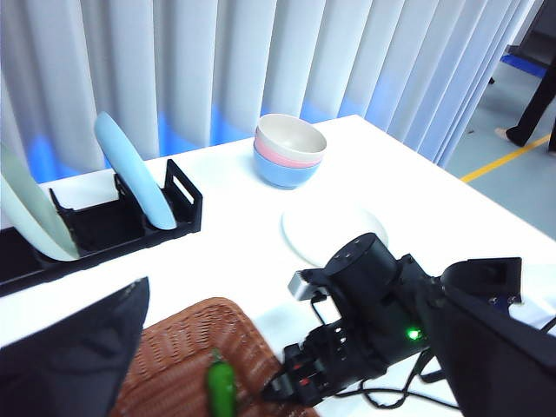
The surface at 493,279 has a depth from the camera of 35.7 centimetres.
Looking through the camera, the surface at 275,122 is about 82.6 centimetres away.
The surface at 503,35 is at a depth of 139.3 centimetres.
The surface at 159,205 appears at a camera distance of 55.6 centimetres.
